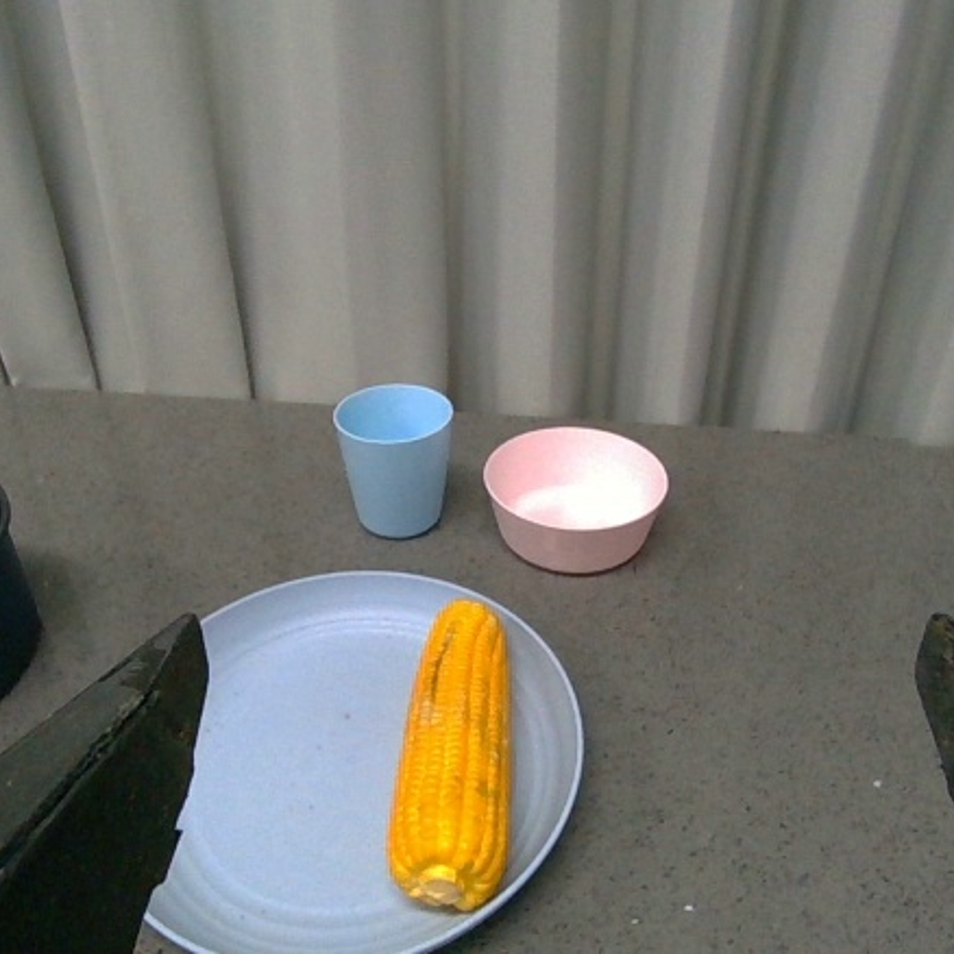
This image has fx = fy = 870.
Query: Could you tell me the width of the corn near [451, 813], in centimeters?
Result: 5 cm.
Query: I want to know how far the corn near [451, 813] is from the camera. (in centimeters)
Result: 34 cm.
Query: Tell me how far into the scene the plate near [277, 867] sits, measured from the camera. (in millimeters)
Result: 367 mm.
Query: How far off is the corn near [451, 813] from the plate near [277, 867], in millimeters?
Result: 86 mm.
